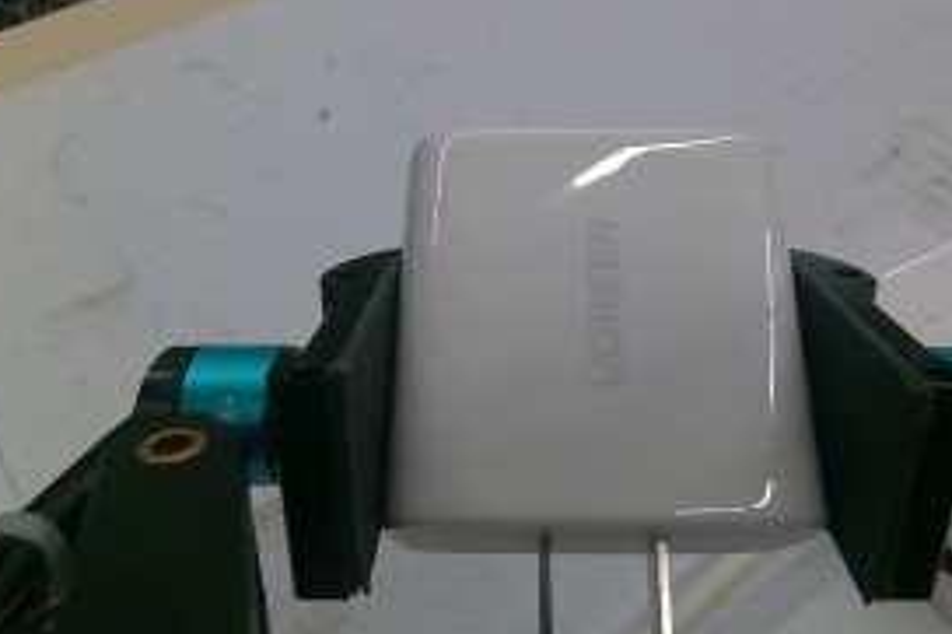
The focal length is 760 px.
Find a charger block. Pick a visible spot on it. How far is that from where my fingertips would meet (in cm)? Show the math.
Where the fingertips would meet: at (586, 351), depth ≈ 11.4 cm
Charger block: at (600, 411), depth ≈ 9.0 cm
Ahead = object depth - fingertip depth = 9.0 - 11.4 = -2.4 cm
Right of the fingertips ≈ 0.0 cm
Down from the fingertips ≈ 0.6 cm
Straight-line distance = √(ahead² + right² + down²) = √((-2.4)² + 0.0² + 0.6²) = 2.5 cm
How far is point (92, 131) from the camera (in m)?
0.293
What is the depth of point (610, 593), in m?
0.191
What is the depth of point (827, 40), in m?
0.330
